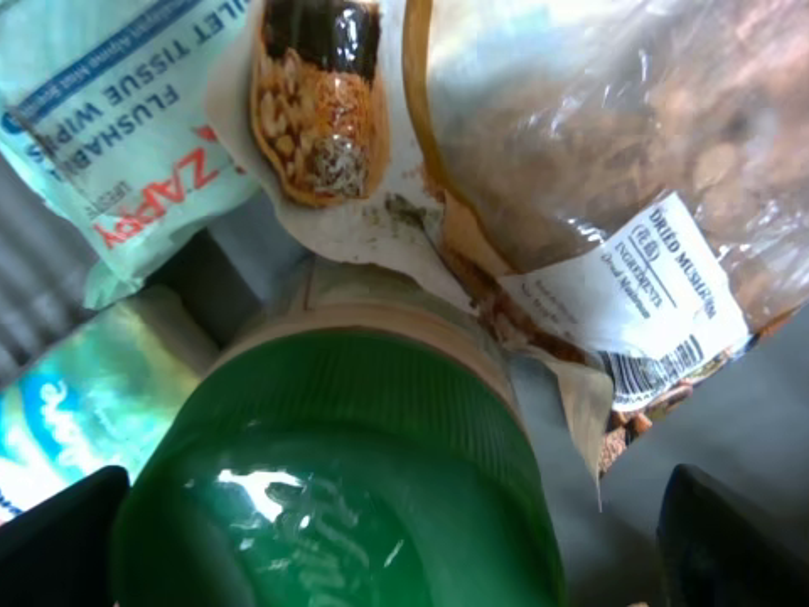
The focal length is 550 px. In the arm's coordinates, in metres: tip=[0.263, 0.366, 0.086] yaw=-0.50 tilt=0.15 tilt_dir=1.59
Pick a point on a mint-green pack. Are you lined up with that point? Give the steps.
Mint-green pack: at (75, 75)
Spot straight below the gripper: (378, 403)
Offset right in the picture ≈ -0.062 m
Offset up in the picture ≈ 0.070 m
Picture right, in the arm's axes = (cos(yaw), sin(yaw)) = (cos(-0.50), sin(-0.50)) = (0.878, -0.479)
Picture up, in the arm's axes = (-sin(yaw), cos(yaw)) = (0.479, 0.878)
Move = offset right * picture right + offset up * picture up = -0.062 * (0.878, -0.479) + 0.070 * (0.479, 0.878) = (-0.021, 0.091) m
New position = tip + move = (0.263, 0.366) + (-0.021, 0.091) = (0.242, 0.457) m
Distance to move = sqrt((-0.021)^2 + 0.091^2) = 0.093 m
Lined up (within 0.02 m)? 0.093 >= 0.02, so no
